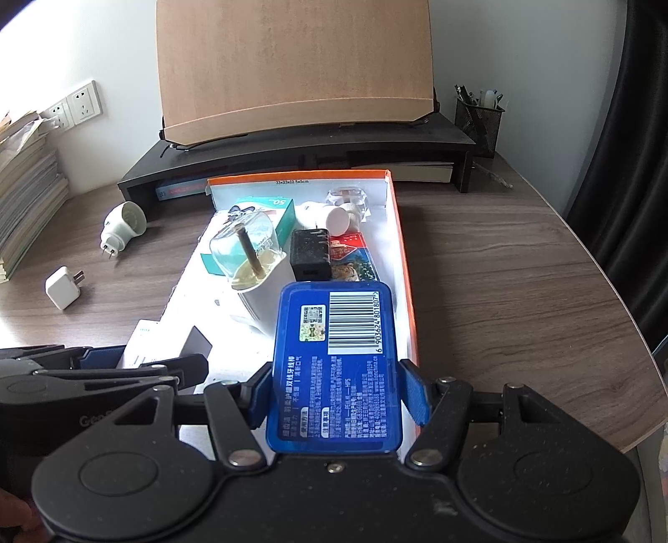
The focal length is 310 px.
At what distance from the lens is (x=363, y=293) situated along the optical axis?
144mm

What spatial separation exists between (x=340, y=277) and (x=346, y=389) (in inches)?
6.34

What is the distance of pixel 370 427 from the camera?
10.8 centimetres

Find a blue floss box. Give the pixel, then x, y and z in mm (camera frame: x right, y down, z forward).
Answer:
[334, 359], at (-1, 27, 125)

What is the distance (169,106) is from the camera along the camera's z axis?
347mm

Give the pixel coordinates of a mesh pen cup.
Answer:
(478, 121)

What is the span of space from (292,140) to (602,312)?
426mm

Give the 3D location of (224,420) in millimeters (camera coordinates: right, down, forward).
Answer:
(-28, 32, 71)

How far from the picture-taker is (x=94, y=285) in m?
0.32

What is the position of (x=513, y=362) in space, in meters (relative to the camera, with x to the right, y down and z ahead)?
(0.150, 0.059, 0.227)

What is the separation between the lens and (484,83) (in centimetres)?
45.4

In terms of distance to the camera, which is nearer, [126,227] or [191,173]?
[126,227]

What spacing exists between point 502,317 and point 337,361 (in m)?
0.20

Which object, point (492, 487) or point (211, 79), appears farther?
point (211, 79)

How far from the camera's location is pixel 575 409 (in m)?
0.19

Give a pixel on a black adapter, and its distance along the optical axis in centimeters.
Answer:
[309,257], 25.8 centimeters

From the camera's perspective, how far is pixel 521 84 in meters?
0.44

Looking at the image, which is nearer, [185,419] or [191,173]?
[185,419]

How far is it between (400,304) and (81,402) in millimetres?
215

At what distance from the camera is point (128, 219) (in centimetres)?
34.8
